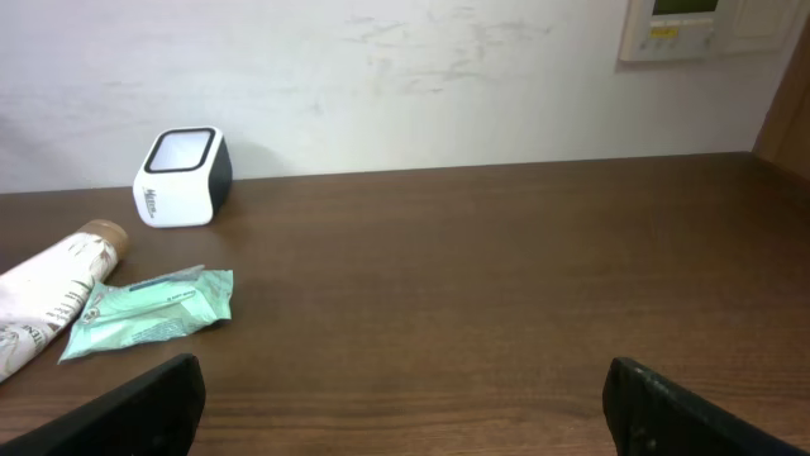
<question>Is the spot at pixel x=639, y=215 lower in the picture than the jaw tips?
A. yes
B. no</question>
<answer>B</answer>
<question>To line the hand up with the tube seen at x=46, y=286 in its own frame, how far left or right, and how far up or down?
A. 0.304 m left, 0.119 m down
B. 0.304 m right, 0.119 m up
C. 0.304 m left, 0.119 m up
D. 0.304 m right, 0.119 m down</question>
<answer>A</answer>
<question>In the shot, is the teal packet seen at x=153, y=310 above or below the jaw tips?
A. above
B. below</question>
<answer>A</answer>
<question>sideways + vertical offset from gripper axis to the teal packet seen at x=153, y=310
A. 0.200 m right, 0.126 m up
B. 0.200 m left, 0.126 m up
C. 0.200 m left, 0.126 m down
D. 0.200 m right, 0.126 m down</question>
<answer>C</answer>
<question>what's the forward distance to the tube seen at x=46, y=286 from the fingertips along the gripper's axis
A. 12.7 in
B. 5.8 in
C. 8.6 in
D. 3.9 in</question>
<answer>C</answer>
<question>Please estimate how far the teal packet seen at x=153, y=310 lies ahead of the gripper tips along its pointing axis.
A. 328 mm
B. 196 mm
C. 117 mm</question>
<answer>B</answer>
